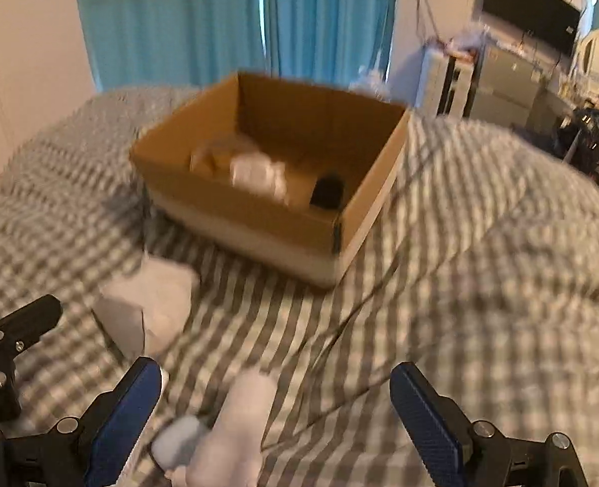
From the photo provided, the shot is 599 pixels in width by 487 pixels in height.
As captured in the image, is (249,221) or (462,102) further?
(462,102)

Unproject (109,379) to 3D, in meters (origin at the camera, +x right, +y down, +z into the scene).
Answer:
(-0.153, 0.107, 0.199)

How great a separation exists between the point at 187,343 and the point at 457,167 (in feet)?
1.183

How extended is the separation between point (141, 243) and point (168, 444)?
21.5 centimetres

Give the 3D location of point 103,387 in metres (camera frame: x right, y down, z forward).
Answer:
(-0.156, 0.112, 0.191)

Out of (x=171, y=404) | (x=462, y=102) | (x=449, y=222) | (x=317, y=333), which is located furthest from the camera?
(x=462, y=102)

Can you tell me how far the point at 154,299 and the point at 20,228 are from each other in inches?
7.58

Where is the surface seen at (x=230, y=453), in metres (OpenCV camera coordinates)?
(-0.038, 0.120, 0.146)

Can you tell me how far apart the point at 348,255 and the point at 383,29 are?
2.229m

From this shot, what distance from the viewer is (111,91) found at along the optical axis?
645mm

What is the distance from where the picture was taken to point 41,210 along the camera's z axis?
269mm

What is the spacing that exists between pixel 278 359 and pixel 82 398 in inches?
6.49

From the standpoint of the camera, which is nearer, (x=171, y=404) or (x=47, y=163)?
(x=171, y=404)

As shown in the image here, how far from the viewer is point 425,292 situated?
0.796 ft

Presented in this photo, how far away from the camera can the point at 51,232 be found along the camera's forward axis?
0.820 ft

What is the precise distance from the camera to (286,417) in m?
0.201

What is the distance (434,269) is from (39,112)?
3.067 ft

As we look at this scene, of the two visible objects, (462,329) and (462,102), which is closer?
(462,329)

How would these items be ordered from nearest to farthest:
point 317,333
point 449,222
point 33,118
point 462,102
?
point 317,333 → point 449,222 → point 33,118 → point 462,102

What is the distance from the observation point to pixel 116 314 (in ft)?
0.704

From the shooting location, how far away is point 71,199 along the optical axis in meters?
0.304

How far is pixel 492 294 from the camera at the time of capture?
19.4 cm

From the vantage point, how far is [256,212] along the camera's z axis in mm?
227
